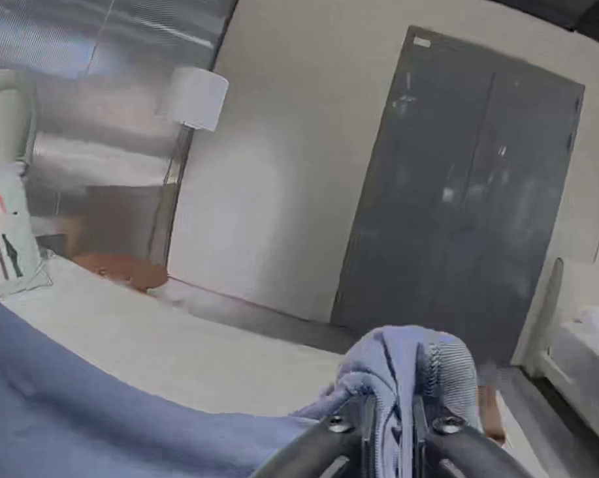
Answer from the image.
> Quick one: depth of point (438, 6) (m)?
2.297 m
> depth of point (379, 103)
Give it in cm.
246.9 cm
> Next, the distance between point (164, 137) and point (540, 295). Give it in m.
2.952 m
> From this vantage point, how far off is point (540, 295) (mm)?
2325 mm
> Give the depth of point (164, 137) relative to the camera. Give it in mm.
2465 mm
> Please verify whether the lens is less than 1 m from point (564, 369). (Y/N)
N
